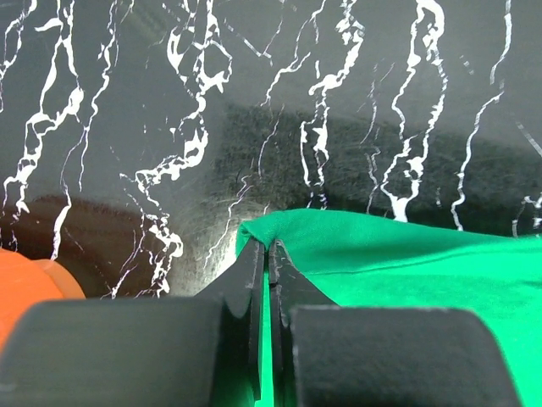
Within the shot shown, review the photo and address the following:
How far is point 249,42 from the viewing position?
0.23 m

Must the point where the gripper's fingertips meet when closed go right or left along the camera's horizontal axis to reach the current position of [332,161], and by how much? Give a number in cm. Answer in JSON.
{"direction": "right", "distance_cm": 4.3}

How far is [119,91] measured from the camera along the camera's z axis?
249 millimetres

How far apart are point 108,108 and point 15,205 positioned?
4.38 inches

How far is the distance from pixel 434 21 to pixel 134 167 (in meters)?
0.23

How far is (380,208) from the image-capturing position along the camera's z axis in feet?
0.73

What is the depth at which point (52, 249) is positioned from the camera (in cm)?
25.9

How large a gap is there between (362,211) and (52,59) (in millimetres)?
265

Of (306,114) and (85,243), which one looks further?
(85,243)

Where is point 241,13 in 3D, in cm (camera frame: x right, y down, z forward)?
(-2.2, -13.9, 23.5)

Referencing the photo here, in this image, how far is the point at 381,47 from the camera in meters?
0.22

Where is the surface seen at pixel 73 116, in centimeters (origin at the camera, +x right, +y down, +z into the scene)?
(-15.5, -7.0, 25.5)

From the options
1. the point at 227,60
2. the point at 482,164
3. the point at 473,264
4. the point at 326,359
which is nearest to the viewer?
the point at 326,359

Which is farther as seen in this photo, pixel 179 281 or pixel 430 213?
pixel 179 281

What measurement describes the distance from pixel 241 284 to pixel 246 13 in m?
0.21

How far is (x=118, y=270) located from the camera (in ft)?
0.82

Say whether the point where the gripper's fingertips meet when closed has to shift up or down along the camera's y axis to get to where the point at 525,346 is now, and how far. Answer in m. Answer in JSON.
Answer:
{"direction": "down", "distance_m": 0.066}

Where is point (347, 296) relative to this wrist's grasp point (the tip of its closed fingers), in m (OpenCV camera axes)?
(0.050, 0.038, 0.062)

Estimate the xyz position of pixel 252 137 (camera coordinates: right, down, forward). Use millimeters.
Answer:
(-14, -49, 234)

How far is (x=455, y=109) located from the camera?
214 millimetres

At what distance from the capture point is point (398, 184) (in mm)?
220

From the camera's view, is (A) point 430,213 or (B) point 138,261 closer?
(A) point 430,213

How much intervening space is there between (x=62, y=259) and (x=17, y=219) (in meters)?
0.05

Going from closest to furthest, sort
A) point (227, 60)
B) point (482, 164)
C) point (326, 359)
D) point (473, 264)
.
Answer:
point (326, 359) < point (473, 264) < point (482, 164) < point (227, 60)

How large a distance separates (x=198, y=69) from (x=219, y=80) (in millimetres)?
18

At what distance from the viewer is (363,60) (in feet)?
0.73

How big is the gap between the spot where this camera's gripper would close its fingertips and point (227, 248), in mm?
94
